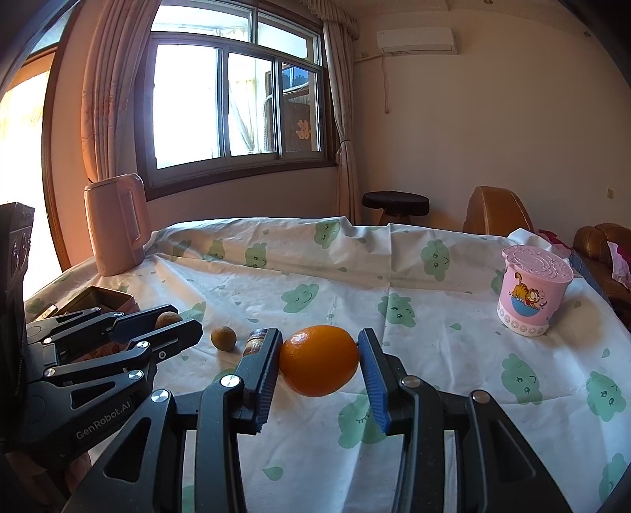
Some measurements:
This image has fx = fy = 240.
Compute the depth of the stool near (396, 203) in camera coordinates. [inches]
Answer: The stool near (396, 203) sits about 71.9 in away.
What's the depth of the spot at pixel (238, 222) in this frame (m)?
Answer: Looks like 0.446 m.
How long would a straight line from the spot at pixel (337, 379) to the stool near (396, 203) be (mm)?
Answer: roughly 1930 mm
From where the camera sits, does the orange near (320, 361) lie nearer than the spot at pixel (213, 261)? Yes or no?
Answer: yes
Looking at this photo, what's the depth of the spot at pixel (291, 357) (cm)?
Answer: Its depth is about 10.2 cm.
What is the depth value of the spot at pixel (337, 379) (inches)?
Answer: The depth is 3.9 in.
